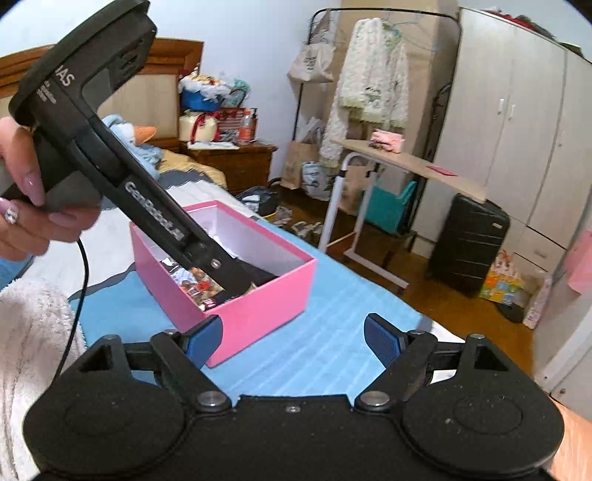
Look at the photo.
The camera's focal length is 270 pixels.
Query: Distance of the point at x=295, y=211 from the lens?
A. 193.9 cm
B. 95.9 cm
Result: A.
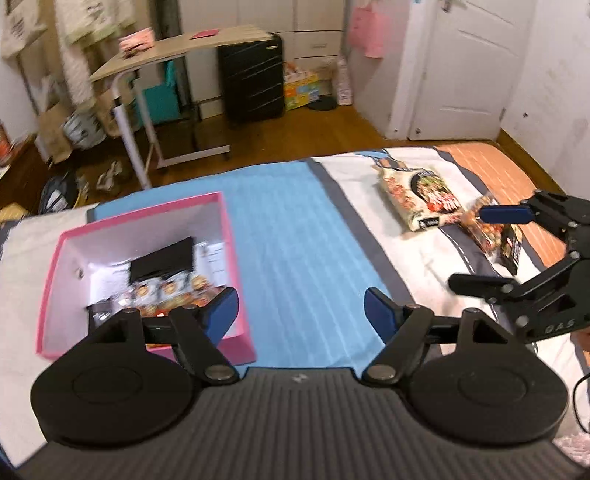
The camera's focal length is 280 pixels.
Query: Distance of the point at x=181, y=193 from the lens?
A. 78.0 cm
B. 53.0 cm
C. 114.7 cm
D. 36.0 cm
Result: B.
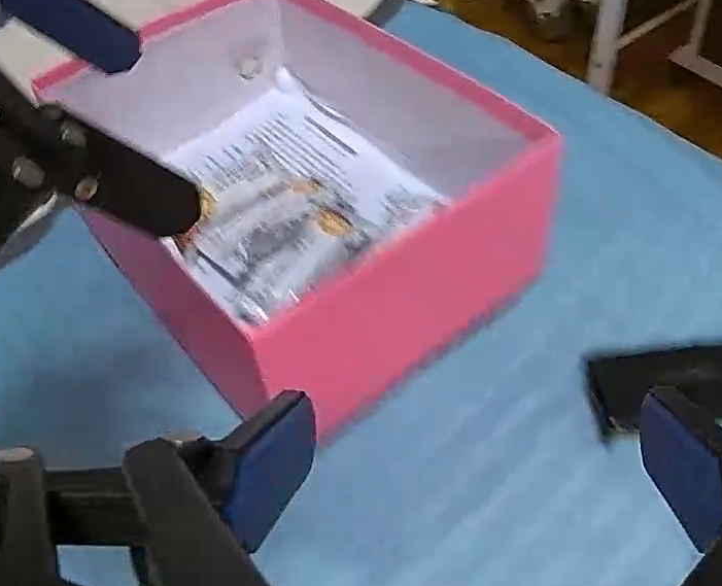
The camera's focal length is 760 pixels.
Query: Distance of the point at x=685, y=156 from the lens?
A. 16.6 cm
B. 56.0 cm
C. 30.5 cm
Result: B.
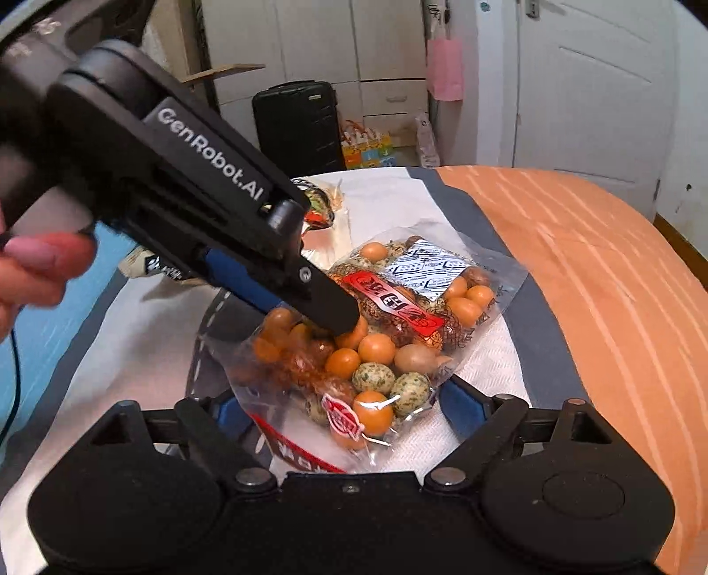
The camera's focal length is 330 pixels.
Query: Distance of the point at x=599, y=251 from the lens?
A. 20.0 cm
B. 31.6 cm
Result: A.
